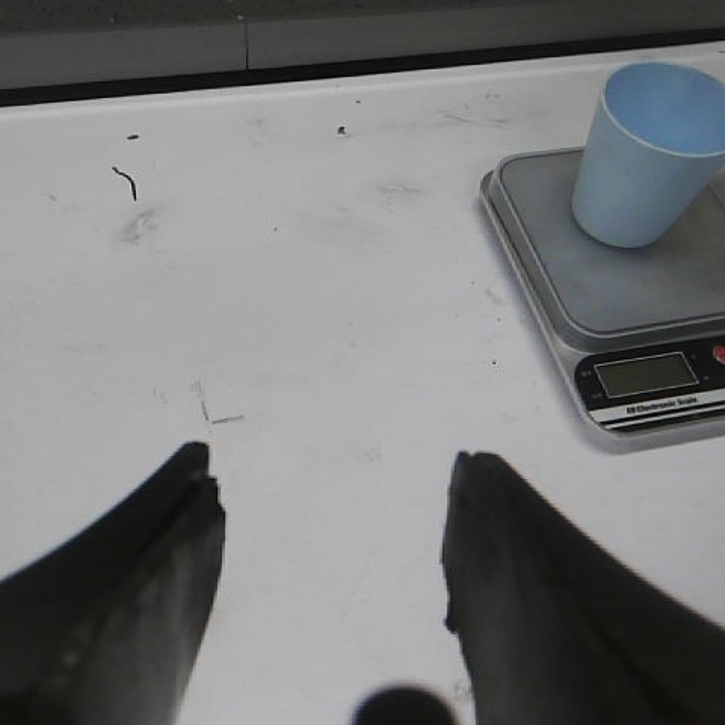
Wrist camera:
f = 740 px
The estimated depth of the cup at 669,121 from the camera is 41 centimetres.
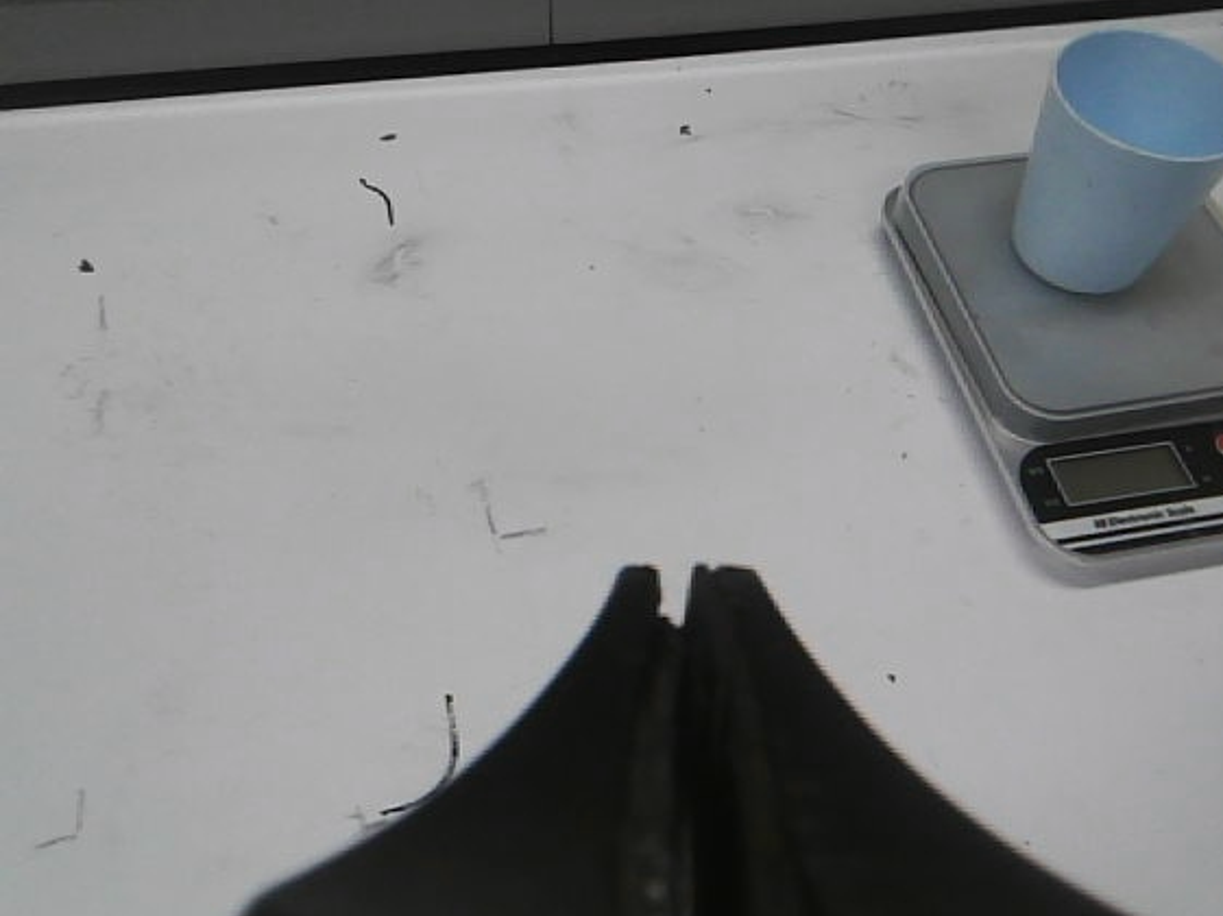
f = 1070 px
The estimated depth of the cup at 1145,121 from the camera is 42 centimetres.
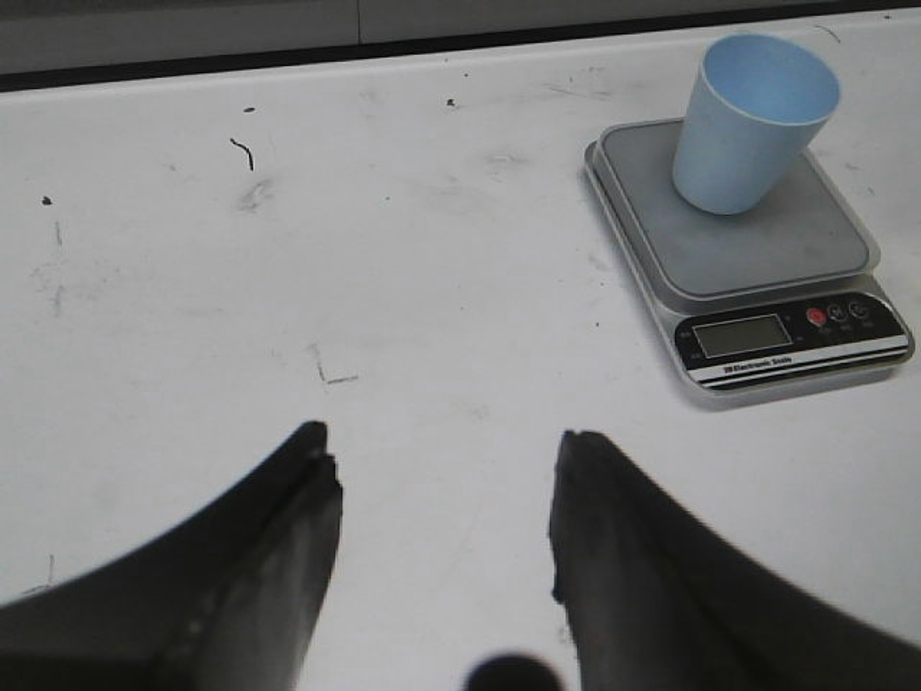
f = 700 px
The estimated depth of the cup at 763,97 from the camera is 41 centimetres.
